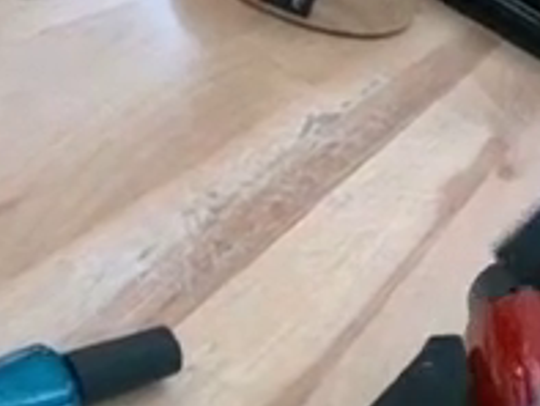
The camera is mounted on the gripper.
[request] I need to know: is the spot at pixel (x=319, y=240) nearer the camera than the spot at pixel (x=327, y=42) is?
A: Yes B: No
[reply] A: Yes
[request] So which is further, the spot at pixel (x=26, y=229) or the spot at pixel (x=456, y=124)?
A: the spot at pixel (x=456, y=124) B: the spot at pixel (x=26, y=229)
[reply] A: the spot at pixel (x=456, y=124)
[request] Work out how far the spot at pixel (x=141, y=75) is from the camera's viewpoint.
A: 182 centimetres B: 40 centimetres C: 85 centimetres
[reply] B: 40 centimetres
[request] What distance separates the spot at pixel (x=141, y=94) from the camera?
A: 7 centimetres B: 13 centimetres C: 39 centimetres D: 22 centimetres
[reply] C: 39 centimetres
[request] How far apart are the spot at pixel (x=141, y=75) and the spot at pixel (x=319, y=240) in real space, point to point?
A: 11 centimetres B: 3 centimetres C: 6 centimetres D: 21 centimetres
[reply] A: 11 centimetres
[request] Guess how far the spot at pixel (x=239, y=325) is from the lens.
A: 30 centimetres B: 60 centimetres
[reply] A: 30 centimetres
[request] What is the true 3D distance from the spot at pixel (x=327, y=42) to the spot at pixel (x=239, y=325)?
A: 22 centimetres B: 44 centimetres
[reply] A: 22 centimetres
